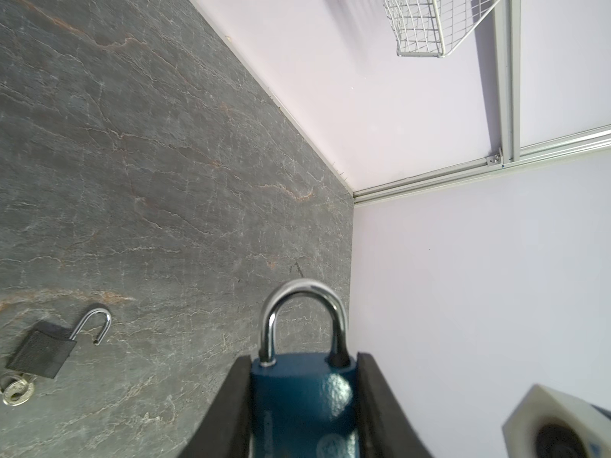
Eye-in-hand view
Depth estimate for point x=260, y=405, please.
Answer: 0.080 m
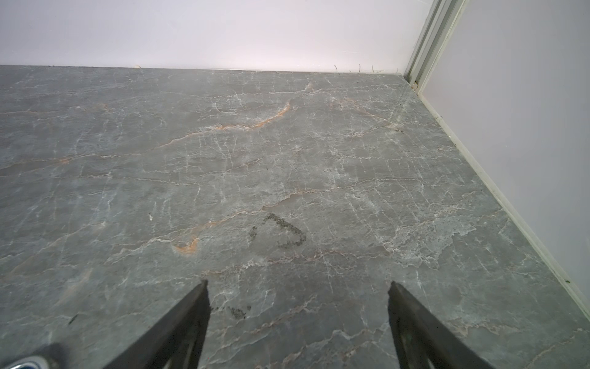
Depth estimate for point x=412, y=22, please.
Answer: 0.373 m
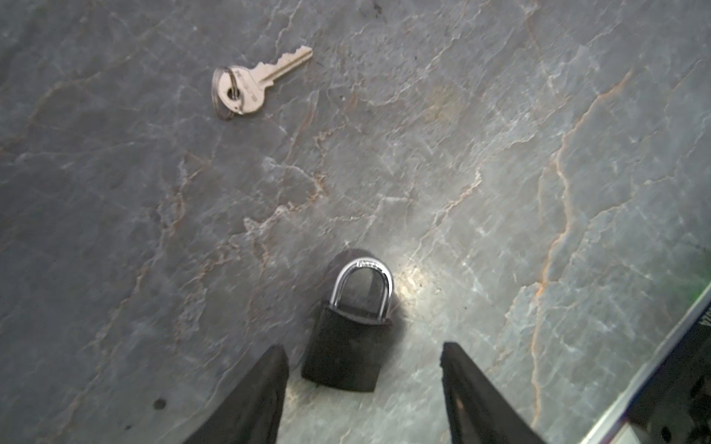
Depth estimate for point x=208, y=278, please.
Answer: 0.101 m
